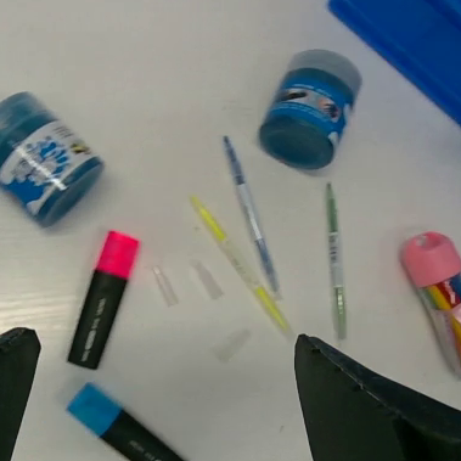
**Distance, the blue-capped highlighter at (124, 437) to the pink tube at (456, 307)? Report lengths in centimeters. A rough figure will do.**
about 29 cm

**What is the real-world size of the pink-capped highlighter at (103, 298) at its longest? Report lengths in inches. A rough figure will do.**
about 4 in

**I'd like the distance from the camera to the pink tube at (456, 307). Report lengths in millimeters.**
about 400 mm

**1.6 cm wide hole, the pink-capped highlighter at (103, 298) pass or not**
nope

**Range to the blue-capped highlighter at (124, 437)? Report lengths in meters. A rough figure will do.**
about 0.35 m

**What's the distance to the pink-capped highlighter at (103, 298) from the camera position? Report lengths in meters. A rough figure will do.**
about 0.35 m

